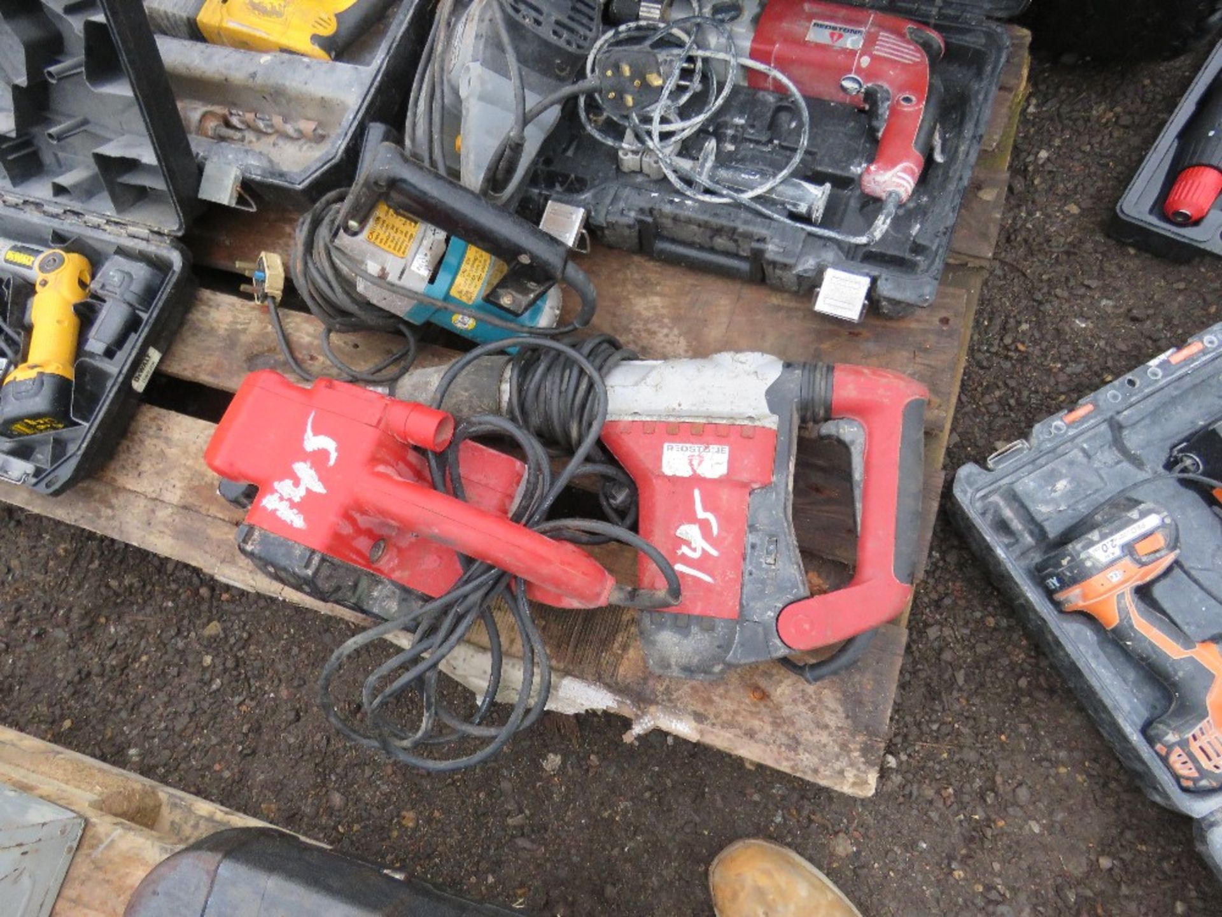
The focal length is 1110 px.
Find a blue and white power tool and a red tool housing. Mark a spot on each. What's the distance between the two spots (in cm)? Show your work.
Blue and white power tool: at (452, 251), depth ≈ 108.7 cm
Red tool housing: at (385, 488), depth ≈ 95.4 cm
Offset in the image plane ≈ 23.3 cm
Depth offset = 108.7 - 95.4 = 13.3 cm
Straight-line distance = √(offset in the image plane² + depth offset²) = √(23.3² + 13.3²) = 26.8 cm
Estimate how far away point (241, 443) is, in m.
0.978
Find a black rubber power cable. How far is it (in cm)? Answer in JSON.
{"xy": [484, 592], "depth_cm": 100.3}
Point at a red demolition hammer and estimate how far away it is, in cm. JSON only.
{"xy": [741, 489], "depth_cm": 99.7}
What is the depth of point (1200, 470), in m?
1.227
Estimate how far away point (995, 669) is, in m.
1.339
